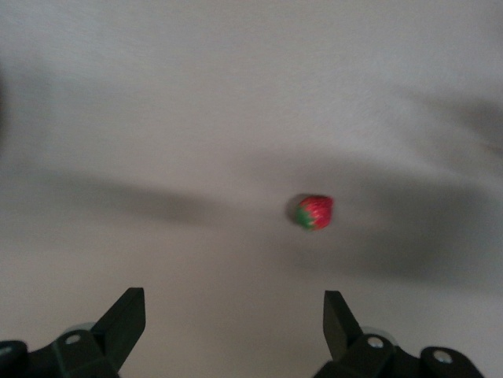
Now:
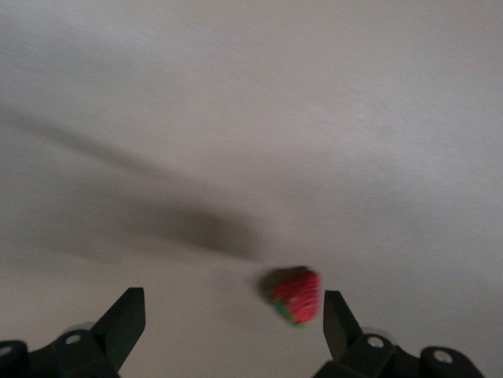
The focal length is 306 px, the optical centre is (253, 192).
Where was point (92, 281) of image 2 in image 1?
[140, 196]
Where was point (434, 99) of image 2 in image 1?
[377, 28]
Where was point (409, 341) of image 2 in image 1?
[386, 226]
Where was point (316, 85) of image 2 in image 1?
[287, 27]
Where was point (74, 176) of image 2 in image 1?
[121, 115]
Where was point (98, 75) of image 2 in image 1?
[131, 37]
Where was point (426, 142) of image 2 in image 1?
[376, 62]
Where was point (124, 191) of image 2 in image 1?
[157, 123]
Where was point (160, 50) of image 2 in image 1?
[172, 14]
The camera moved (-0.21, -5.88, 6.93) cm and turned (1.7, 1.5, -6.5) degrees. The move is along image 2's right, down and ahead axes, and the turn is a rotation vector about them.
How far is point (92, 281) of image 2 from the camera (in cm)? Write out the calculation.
Match in image 1: (140, 196)
Lens distortion: small
Without the rotation = (140, 196) rotated by (-1.7, -1.5, 6.5) degrees = (131, 192)
Disparity in y = 192 - 281 = -89 px
Pixels from centre = 192 - 192 = 0 px
Depth = (focal length × move down - pixels from centre × move ahead) / disparity = (306 × (-5.88) - 0 × 6.93) / (-89) = (-1799.28 - 0) / (-89) = -1799.28 / (-89) = 20.2 cm
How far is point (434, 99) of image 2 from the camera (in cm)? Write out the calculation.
Match in image 1: (377, 28)
Lens distortion: small
Without the rotation = (377, 28) rotated by (-1.7, -1.5, 6.5) degrees = (383, 55)
Disparity in x = 383 - 434 = -51 px
Pixels from centre = 383 - 253 = 130 px
Depth = (focal length × move right - pixels from centre × move ahead) / disparity = (306 × (-0.21) - 130 × 6.93) / (-51) = (-64.26 - 900.9) / (-51) = -965.16 / (-51) = 18.9 cm
